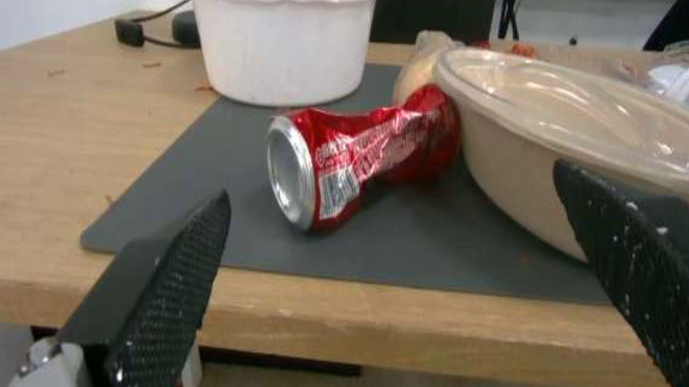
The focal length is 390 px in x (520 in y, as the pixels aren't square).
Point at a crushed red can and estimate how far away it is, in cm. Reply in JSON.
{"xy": [357, 153], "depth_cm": 25.0}
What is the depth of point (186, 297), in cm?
9.0
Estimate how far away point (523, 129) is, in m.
0.204
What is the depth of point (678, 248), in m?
0.074
